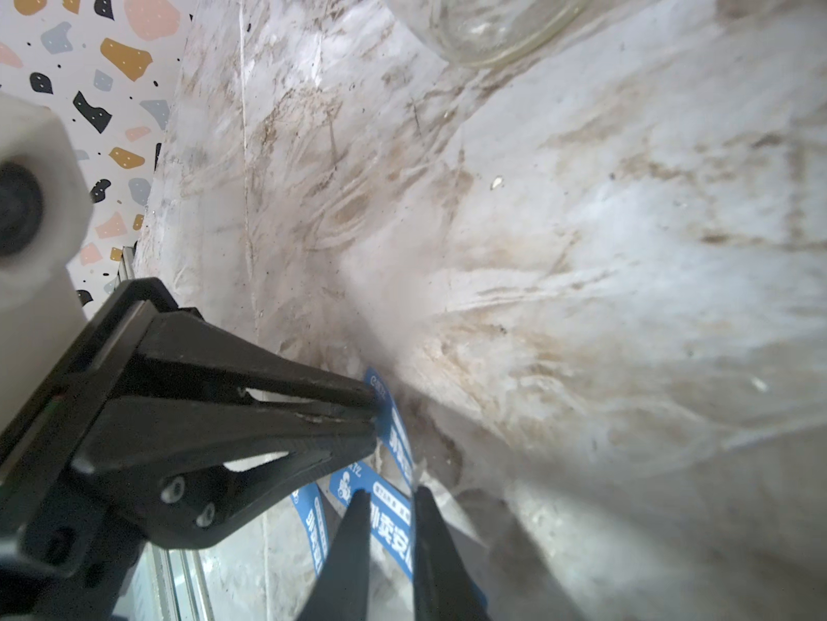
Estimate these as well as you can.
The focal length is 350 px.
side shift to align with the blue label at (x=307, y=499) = Left 3.8 cm
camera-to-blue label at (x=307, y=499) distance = 15.5 cm
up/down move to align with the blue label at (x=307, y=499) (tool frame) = Down 5.2 cm
